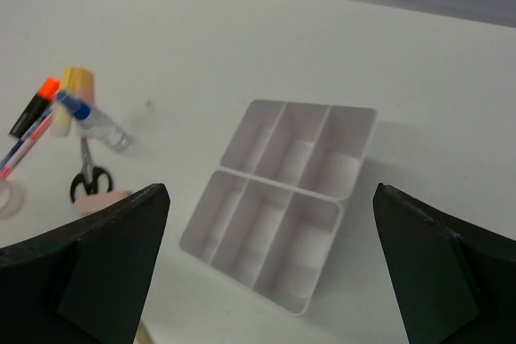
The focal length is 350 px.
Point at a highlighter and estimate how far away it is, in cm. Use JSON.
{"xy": [42, 98], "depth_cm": 53.3}
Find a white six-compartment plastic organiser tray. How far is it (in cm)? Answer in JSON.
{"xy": [264, 223], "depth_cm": 42.5}
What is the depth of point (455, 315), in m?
0.082
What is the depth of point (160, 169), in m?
0.476
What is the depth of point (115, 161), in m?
0.489
